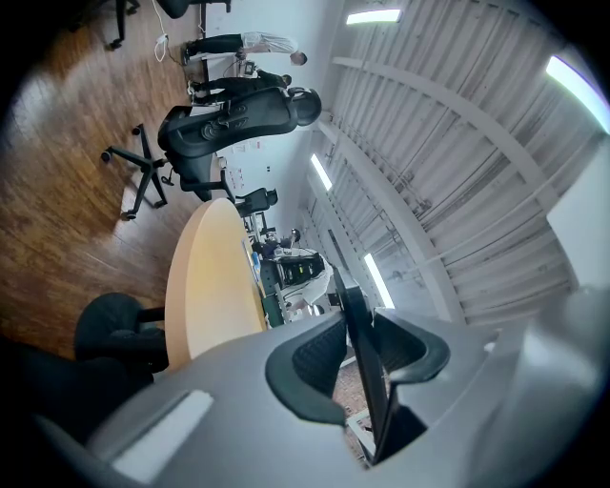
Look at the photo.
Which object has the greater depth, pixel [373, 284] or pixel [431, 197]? pixel [373, 284]
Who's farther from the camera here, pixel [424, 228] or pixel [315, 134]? pixel [315, 134]
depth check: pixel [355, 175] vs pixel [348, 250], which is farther pixel [348, 250]
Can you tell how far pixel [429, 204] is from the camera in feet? 5.4
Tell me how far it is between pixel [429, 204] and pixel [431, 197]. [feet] 0.3
